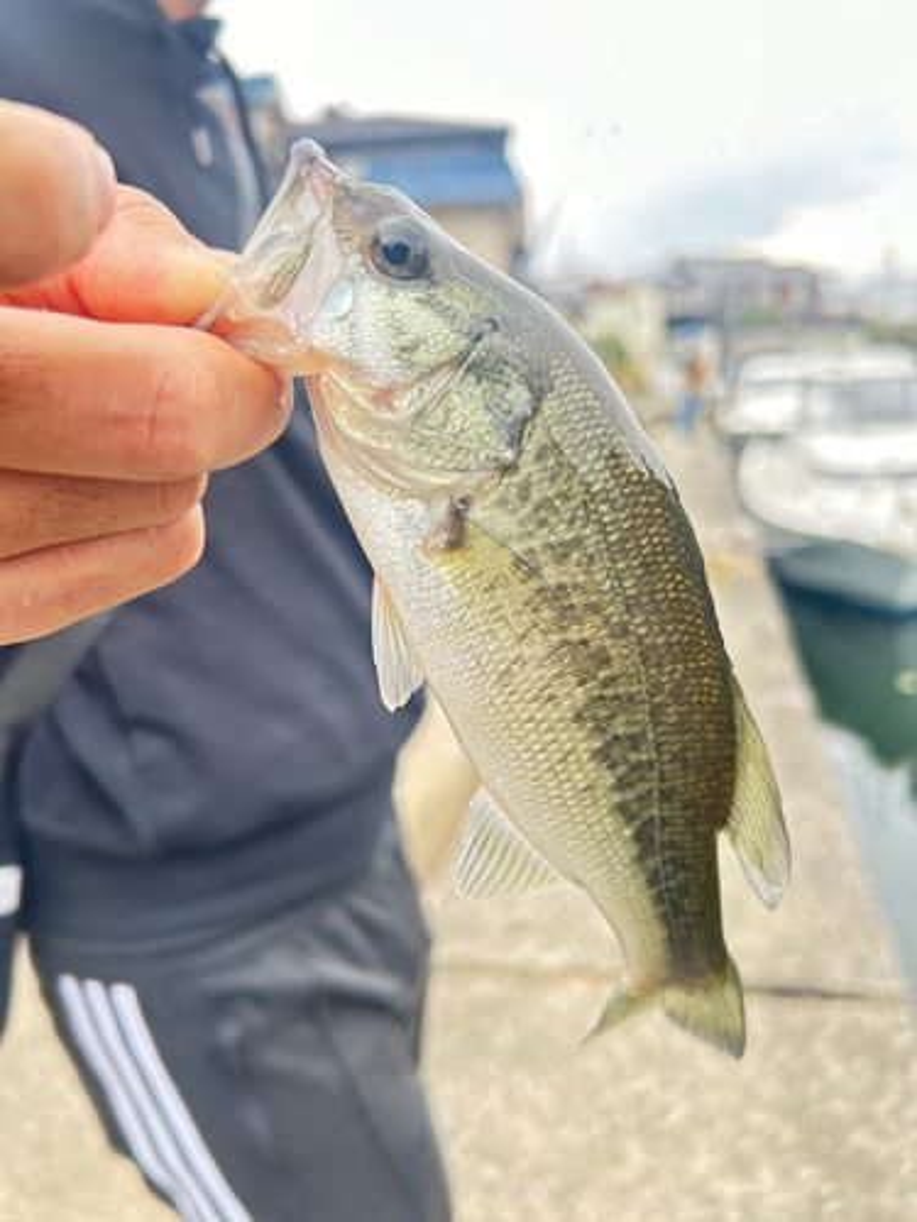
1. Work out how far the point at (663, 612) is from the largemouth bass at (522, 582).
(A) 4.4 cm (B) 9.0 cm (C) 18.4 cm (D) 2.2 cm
(D)
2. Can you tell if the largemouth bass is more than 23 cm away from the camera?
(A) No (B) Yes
(A)
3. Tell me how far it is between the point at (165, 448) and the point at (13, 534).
2.5 cm
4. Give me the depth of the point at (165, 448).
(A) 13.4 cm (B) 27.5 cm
(A)
